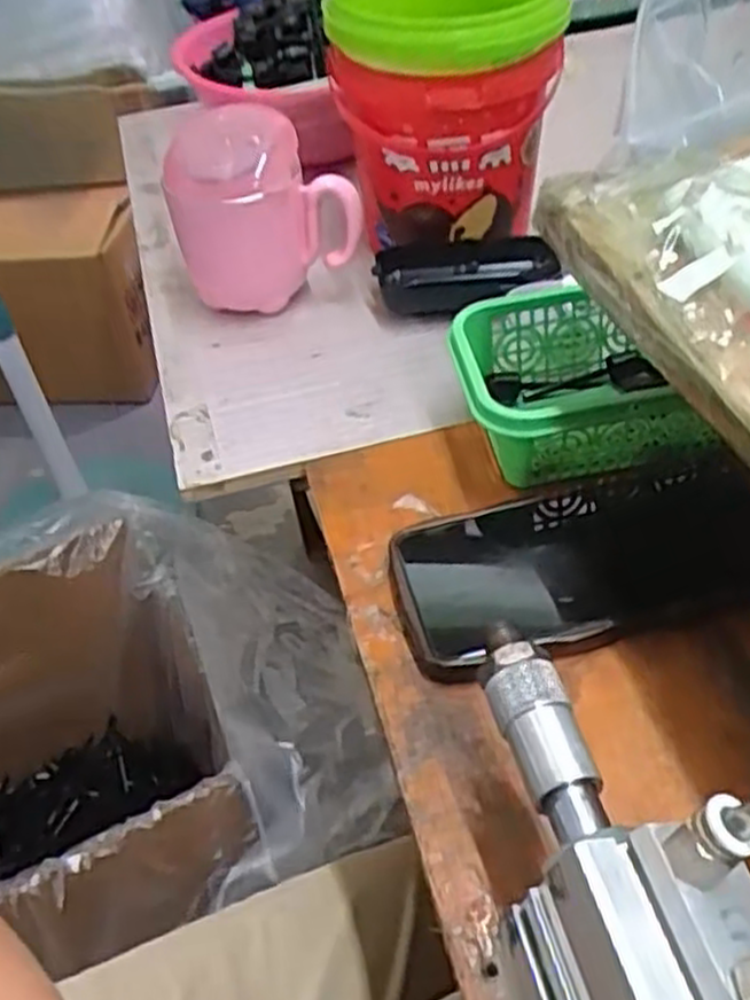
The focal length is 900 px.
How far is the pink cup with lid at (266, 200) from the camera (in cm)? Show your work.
Edges: (263, 105), (263, 314)
True size ≈ 12.4 cm
Size in the image = 314 - 105 = 209 px
Distance = focal length × true size / size in the image = 900 × 12.4 / 209 = 53.4 cm
